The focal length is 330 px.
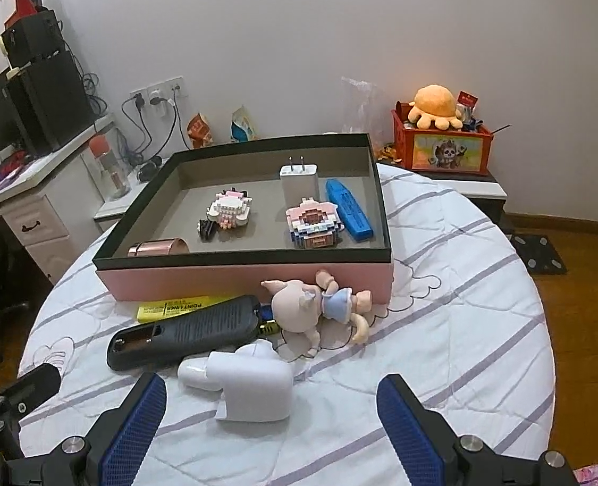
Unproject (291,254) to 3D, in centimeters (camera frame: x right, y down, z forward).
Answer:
(-0.6, 0.9, 25.1)

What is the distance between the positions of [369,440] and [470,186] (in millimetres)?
1007

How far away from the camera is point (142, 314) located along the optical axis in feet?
0.916

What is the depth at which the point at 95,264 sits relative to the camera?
0.931 feet

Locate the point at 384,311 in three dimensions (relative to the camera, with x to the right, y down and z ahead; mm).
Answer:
(72, 55, 264)

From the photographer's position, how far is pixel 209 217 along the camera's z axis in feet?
1.168

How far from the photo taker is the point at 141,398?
0.278 feet

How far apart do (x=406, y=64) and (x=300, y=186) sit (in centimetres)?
98.2

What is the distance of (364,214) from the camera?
367 mm

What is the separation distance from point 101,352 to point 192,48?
3.851 feet

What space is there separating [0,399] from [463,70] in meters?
1.399

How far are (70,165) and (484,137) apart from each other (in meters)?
1.432

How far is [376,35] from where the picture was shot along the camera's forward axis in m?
0.976

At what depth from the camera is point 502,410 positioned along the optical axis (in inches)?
7.04

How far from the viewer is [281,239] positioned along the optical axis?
0.347 m

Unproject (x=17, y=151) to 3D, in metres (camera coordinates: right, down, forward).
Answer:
(-1.357, -0.531, 1.133)

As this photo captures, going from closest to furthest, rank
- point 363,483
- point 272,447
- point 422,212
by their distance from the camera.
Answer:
point 363,483, point 272,447, point 422,212

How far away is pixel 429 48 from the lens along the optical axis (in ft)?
3.204

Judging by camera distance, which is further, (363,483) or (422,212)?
(422,212)

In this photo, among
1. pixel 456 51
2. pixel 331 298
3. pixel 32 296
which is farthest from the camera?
pixel 32 296

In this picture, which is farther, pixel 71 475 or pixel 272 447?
pixel 272 447

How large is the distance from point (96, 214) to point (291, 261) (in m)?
1.153

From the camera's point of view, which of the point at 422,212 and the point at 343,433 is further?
the point at 422,212
